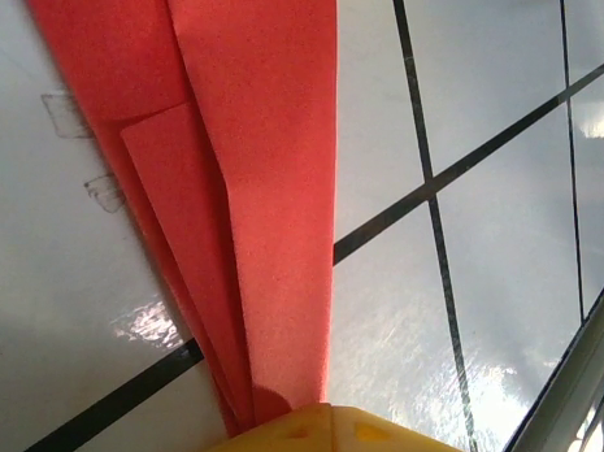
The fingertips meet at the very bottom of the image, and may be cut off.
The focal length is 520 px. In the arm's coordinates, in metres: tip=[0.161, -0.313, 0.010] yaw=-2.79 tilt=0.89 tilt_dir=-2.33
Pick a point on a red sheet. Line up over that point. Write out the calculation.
Red sheet: at (191, 39)
Going straight down, the gripper lands at: (306, 426)
Error right in the picture ≈ -0.025 m
Error up in the picture ≈ 0.066 m
Picture right, in the arm's axes = (cos(yaw), sin(yaw)) = (cos(-2.79), sin(-2.79)) = (-0.939, -0.344)
Picture up, in the arm's axes = (-sin(yaw), cos(yaw)) = (0.344, -0.939)
Move = error right × picture right + error up × picture up = -0.025 × (-0.939, -0.344) + 0.066 × (0.344, -0.939) = (0.046, -0.053) m
New position = tip + move = (0.161, -0.313) + (0.046, -0.053) = (0.207, -0.366) m
Distance to move = √(0.046² + (-0.053)²) = 0.070 m
Lined up already (within 0.02 m)? 0.070 ≥ 0.02, so no
